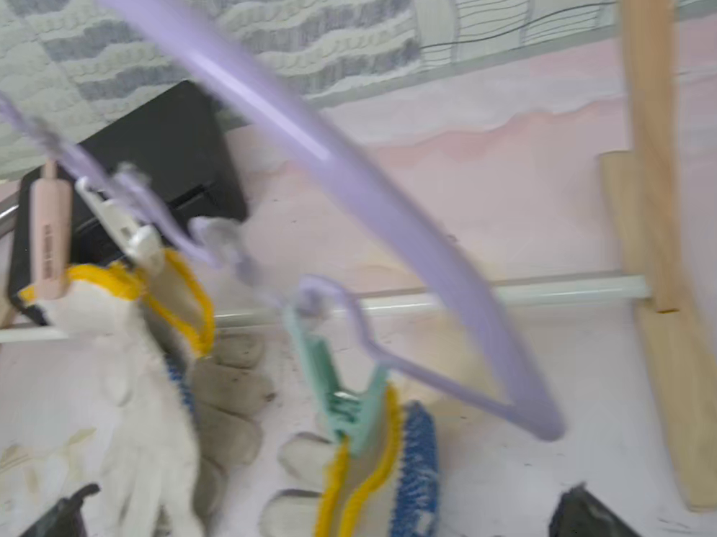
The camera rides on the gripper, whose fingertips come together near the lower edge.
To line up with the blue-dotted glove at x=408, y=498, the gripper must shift right.
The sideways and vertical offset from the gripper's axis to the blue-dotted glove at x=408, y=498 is 47 millimetres to the right and 130 millimetres down.
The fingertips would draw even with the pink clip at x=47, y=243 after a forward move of 181 millimetres.
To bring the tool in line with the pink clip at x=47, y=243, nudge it left.
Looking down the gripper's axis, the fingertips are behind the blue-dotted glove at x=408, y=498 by 106 millimetres.
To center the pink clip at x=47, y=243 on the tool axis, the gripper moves 153 millimetres to the left and 33 millimetres down.
